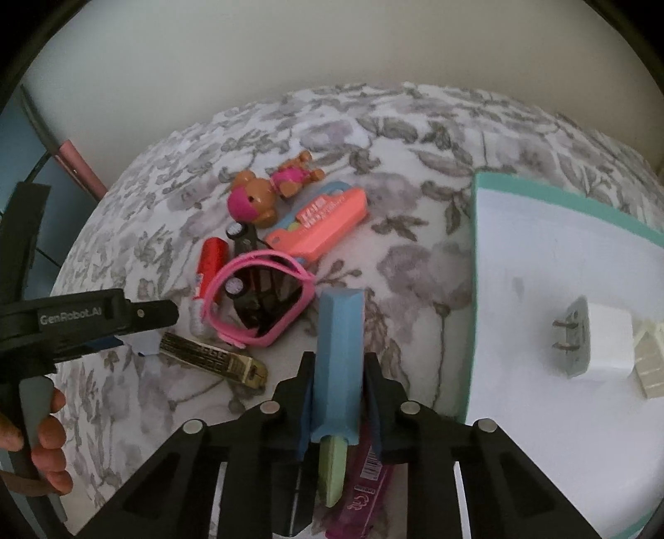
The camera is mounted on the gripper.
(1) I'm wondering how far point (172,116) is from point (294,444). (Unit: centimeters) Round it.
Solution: 78cm.
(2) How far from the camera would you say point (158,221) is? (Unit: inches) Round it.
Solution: 10in.
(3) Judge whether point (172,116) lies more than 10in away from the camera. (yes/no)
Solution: Yes.
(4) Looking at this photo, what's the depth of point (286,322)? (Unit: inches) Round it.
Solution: 5in.
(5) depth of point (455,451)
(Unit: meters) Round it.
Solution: 0.06m.
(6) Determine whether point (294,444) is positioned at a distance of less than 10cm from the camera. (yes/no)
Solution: Yes.
